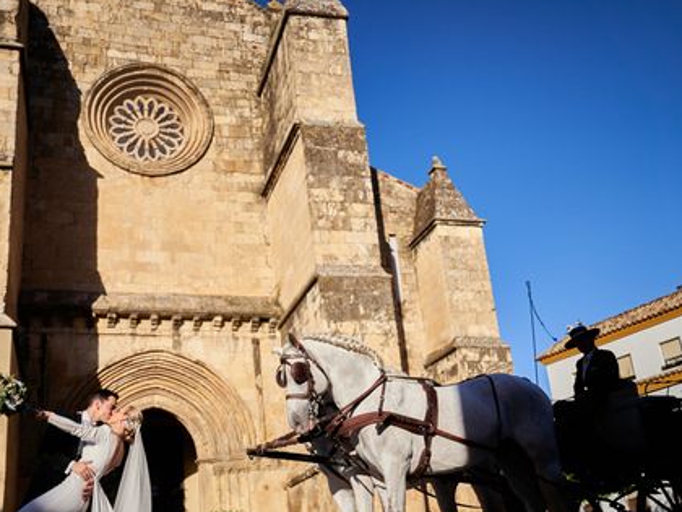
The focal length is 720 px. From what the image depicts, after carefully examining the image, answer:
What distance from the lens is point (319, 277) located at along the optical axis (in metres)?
11.0

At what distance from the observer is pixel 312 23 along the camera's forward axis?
13202 mm

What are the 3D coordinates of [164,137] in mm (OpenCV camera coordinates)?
(-3513, -2365, 14363)

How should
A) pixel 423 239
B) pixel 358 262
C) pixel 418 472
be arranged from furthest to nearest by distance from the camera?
pixel 423 239 > pixel 358 262 > pixel 418 472

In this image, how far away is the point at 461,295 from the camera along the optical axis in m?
13.2

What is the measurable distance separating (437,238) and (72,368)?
6895mm

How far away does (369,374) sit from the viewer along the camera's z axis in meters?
6.04

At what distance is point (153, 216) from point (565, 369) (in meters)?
24.9

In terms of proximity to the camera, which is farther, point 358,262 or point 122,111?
point 122,111

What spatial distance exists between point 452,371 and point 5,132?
8230 millimetres

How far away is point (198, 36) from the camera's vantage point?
15134 mm

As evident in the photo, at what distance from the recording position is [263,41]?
1568 cm

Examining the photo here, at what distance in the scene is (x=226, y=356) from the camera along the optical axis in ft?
41.9

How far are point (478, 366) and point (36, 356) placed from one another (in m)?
7.39

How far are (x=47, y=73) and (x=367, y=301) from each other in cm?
765

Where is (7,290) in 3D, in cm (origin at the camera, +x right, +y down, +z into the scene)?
(-474, 48, 996)

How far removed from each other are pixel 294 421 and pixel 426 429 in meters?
1.04

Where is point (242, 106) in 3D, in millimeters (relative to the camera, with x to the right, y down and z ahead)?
(-2026, -3068, 14973)

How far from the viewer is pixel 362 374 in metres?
6.04

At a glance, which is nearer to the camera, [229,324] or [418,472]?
[418,472]

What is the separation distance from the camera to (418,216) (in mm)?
14631

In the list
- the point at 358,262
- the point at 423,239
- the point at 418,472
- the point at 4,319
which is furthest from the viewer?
the point at 423,239
